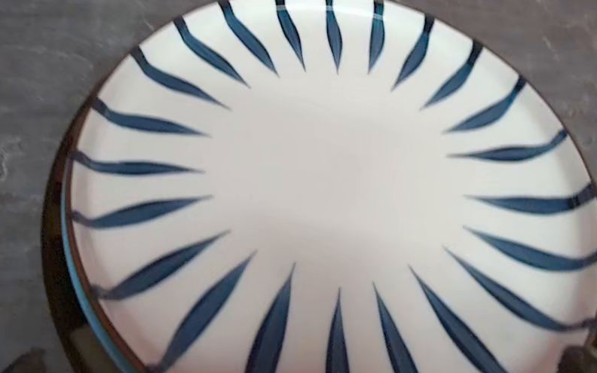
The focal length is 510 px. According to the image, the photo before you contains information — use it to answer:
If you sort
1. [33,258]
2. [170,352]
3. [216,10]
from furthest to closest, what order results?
1. [216,10]
2. [33,258]
3. [170,352]

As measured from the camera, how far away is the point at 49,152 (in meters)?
0.233

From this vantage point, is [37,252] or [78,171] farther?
[37,252]

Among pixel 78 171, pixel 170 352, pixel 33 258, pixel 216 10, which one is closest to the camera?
pixel 170 352

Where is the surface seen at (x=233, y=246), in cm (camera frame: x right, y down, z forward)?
(-2.3, 1.8, 18.7)

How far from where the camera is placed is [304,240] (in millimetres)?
193

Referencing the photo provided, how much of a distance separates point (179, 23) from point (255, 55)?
3.9cm

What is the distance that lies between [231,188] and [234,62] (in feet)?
0.221

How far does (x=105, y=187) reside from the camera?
188 mm

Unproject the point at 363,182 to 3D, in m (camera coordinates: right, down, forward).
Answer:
(0.026, -0.003, 0.211)

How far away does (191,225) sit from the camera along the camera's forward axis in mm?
189

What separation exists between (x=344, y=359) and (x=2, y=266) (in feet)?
0.438

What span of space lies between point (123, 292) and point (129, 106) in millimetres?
75

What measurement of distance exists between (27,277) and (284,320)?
102 millimetres

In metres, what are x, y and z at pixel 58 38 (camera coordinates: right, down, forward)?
(-0.134, -0.078, 0.275)

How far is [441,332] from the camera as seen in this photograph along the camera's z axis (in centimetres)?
17.8

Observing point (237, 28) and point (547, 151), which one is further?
point (237, 28)

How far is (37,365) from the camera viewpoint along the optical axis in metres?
0.100

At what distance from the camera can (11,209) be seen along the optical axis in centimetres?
21.6

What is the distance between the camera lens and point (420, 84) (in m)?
0.244

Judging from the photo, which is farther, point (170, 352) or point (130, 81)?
point (130, 81)

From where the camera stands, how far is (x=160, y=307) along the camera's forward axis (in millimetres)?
170

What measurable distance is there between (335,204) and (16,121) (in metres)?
0.157
